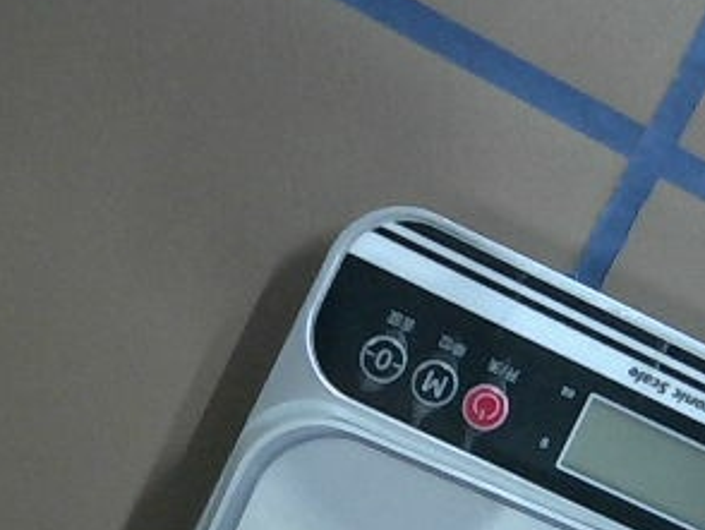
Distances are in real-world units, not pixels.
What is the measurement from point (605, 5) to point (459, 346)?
0.100m

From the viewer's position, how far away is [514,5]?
29.9 centimetres

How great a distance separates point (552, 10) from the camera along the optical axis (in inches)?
11.84

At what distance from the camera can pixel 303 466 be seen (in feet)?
0.869

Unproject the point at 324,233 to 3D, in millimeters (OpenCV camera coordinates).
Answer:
(-7, -8, 294)

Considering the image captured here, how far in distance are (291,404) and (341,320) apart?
0.081ft

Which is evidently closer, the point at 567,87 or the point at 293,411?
the point at 293,411

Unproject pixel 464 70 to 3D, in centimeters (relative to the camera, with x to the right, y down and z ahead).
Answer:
(2.9, -5.1, 29.8)

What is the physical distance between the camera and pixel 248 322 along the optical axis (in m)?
0.293

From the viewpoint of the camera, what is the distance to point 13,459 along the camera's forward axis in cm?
28.6

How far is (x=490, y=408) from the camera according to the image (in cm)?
28.4

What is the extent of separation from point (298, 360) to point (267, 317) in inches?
0.78

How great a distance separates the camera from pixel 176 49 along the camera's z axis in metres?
0.288

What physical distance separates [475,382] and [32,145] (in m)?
0.128

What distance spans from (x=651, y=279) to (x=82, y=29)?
0.165 m

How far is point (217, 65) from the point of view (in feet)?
0.949

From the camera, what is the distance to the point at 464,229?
0.284 meters

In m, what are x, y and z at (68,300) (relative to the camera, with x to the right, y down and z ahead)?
(-0.073, 0.009, 0.286)
